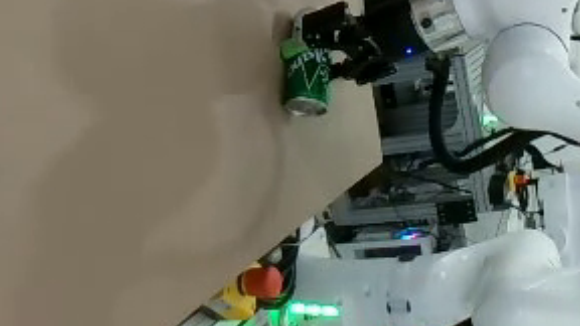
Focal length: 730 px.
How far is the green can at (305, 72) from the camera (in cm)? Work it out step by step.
Actual span ≈ 8.5 cm
Endpoints: (305, 43), (305, 115)
Span in the image = 115 - 43 = 72 px
Distance = focal length × actual span / span in the image = 730 × 8.5 / 72 = 86.2 cm
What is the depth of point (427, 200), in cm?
306.0
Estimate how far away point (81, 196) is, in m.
0.51
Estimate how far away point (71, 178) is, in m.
0.50
